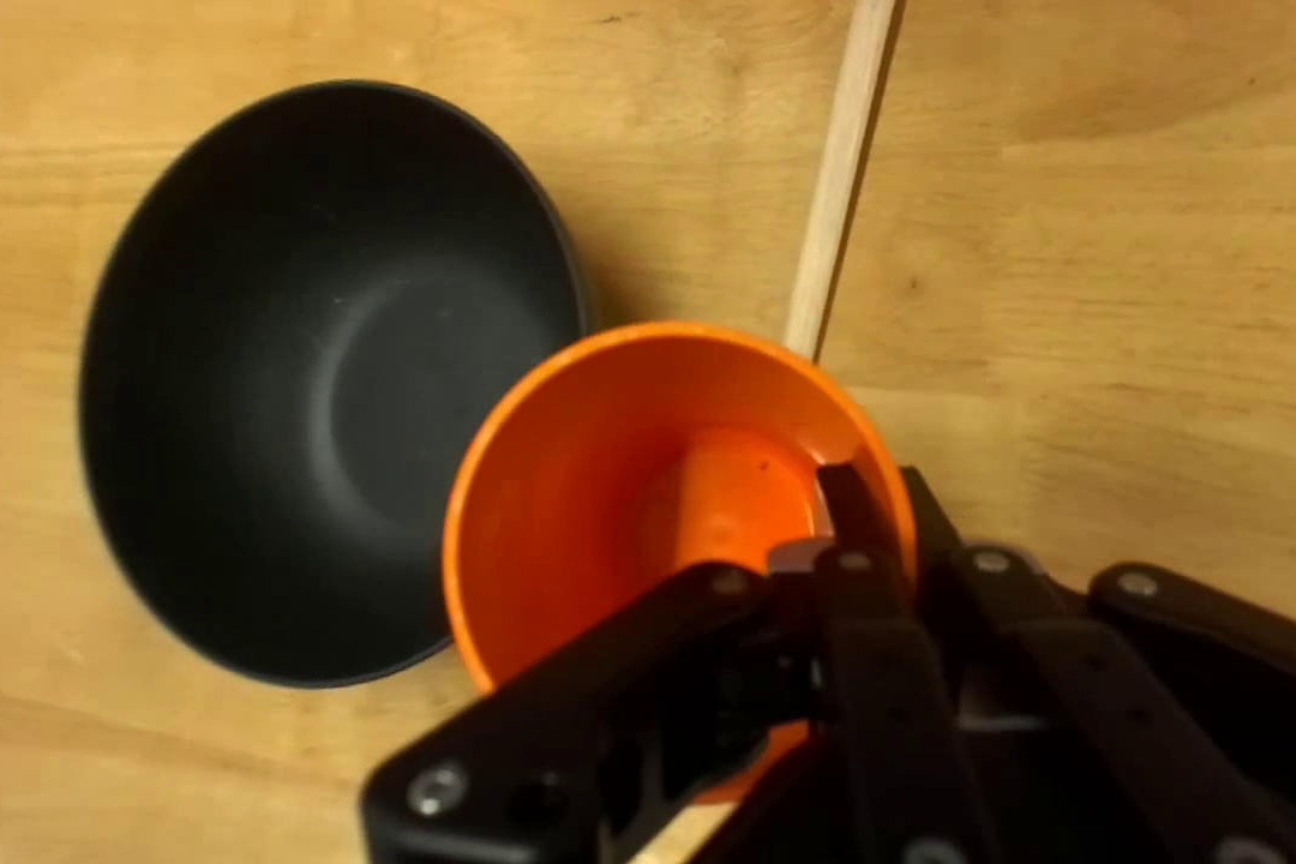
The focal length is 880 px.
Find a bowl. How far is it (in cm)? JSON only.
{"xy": [246, 360], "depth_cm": 30.2}
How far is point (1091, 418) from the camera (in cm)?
24.9
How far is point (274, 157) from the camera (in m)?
0.271
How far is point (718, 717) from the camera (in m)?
0.122
